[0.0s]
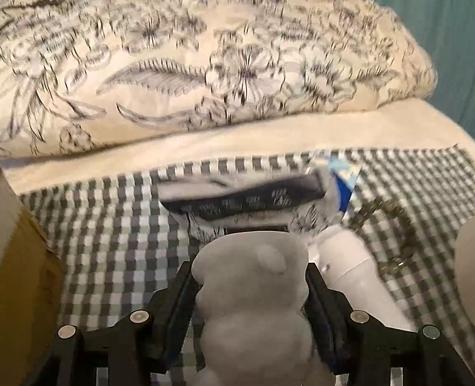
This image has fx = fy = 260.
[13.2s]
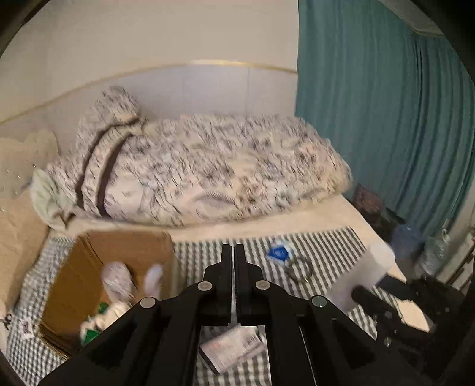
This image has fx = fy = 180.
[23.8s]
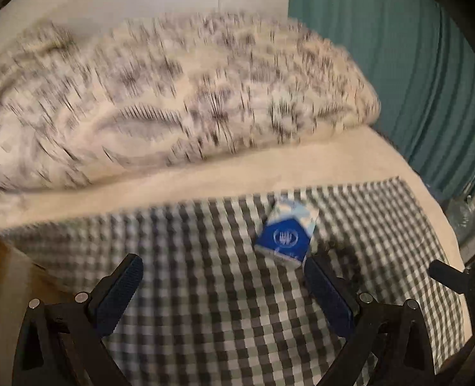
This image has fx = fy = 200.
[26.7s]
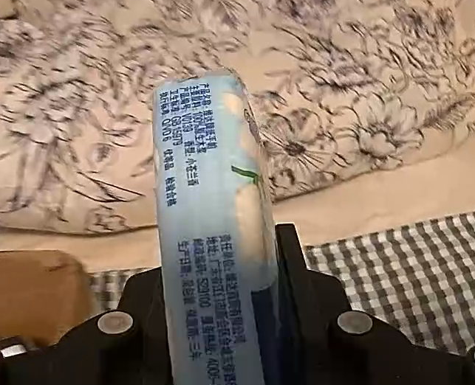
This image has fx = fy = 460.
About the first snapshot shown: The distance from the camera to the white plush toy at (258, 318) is 3.1 inches.
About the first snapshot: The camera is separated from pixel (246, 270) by 3.5 inches.
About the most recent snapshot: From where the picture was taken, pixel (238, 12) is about 25.5 inches away.
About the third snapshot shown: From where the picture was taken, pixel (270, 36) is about 14.0 inches away.
